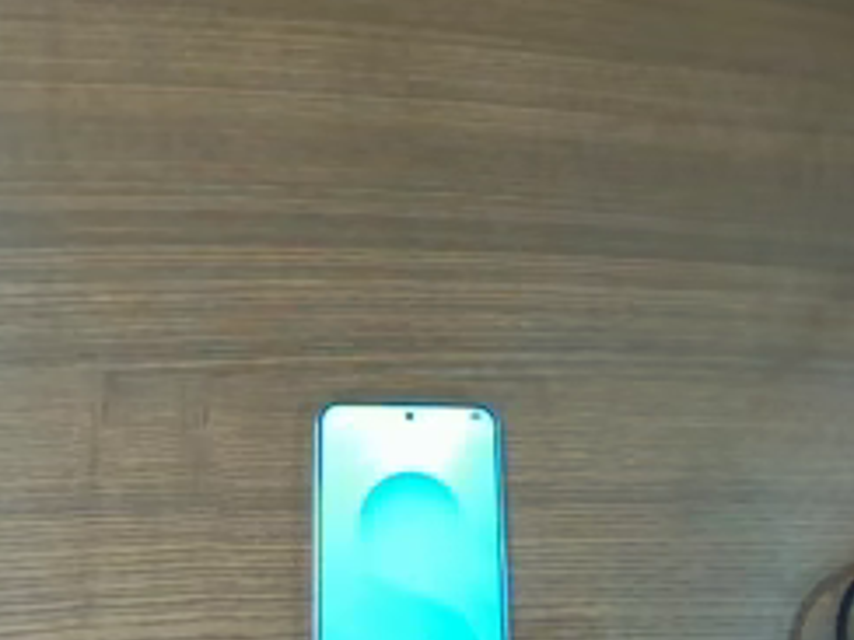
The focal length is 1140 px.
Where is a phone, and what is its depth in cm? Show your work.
Position in the image: (414, 561)
Edge pixels: (316, 615), (505, 615)
Size in pixels = 505 - 316 = 189 px
True size ≈ 6.9 cm
Depth = focal length · true size / size in pixels = 1140 · 6.9 / 189 = 41.6 cm
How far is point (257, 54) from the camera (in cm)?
46.3
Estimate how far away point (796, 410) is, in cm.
48.1
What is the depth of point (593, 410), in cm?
45.6
